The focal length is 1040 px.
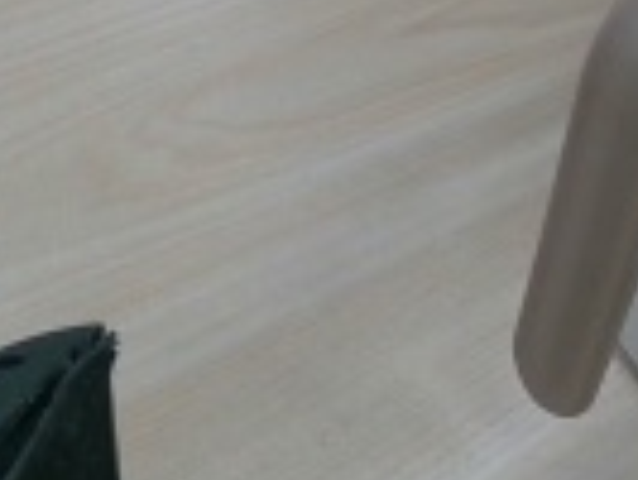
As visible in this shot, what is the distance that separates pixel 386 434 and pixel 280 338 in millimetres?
30

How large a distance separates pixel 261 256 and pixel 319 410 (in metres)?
0.042

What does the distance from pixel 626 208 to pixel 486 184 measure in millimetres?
104

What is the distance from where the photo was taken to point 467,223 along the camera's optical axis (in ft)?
0.746

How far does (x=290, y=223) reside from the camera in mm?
227

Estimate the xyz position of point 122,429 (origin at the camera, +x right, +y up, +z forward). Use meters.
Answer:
(-0.034, -0.033, 0.185)

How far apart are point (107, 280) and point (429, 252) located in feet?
0.217

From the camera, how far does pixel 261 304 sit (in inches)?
8.19

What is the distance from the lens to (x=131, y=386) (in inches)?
7.60

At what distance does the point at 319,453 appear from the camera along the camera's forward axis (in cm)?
18.2

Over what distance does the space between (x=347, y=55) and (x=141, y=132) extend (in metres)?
0.061

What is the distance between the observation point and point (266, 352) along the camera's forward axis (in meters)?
0.199

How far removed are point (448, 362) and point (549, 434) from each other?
0.024 metres

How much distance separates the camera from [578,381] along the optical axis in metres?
0.153

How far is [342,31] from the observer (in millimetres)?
286

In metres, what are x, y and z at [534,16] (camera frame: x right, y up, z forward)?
(0.061, 0.063, 0.294)

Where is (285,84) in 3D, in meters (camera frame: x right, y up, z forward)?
(-0.008, 0.039, 0.267)

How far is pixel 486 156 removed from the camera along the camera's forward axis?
24.5 cm
